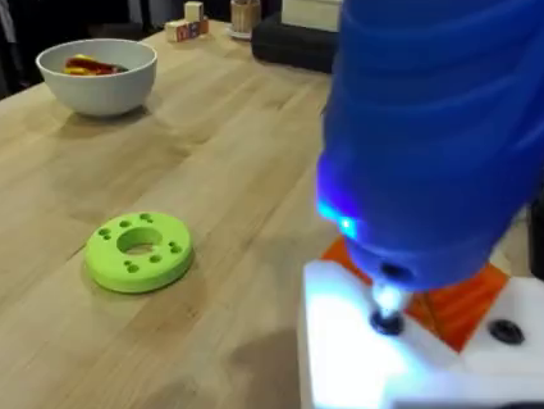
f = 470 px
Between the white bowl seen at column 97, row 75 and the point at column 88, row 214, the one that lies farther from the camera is the white bowl seen at column 97, row 75.
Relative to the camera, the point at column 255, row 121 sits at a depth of 26 inches.
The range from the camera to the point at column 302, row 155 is 23 inches.
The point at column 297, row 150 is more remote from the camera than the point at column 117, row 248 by 7 inches.
